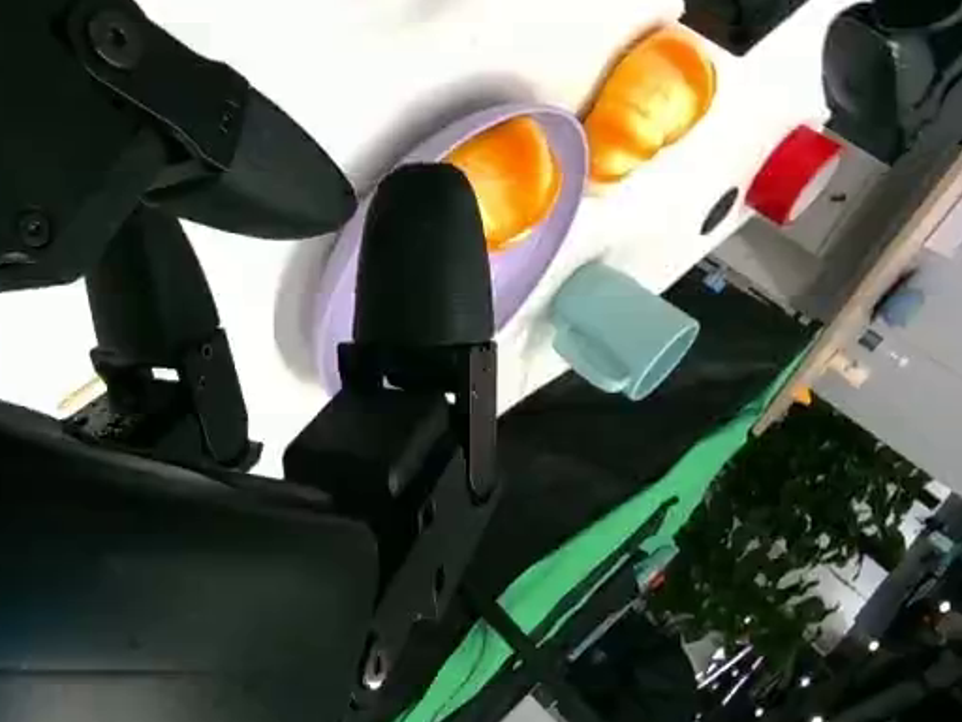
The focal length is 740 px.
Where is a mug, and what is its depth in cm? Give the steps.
Position in the image: (620, 328)
Edges: (556, 293), (672, 371)
Span in pixels = sqrt((672 - 556)**2 + (371 - 293)**2) = 140 px
True span ~ 11.6 cm
Distance = focal length * true span / span in pixels = 740 * 11.6 / 140 = 61.3 cm
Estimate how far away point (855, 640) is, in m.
4.110
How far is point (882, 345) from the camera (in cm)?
234.5
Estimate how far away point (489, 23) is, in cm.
32.7
